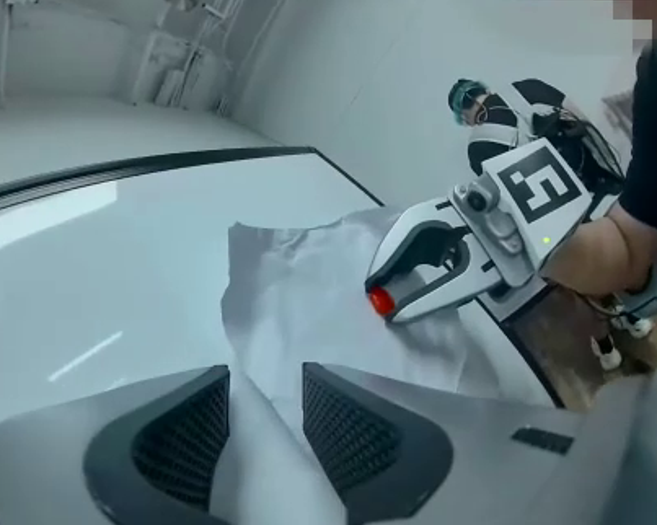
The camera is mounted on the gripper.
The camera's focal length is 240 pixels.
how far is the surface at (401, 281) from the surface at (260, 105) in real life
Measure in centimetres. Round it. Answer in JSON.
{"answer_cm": 224}
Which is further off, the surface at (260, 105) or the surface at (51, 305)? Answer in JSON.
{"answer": "surface at (260, 105)"}
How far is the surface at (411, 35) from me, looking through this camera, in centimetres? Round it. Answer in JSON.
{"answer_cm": 141}
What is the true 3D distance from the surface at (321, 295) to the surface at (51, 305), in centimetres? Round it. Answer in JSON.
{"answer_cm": 17}
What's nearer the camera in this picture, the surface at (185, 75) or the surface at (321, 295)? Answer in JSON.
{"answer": "surface at (321, 295)"}
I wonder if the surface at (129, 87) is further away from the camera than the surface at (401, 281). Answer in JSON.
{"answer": true}
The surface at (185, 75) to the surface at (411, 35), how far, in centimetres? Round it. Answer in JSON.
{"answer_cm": 171}
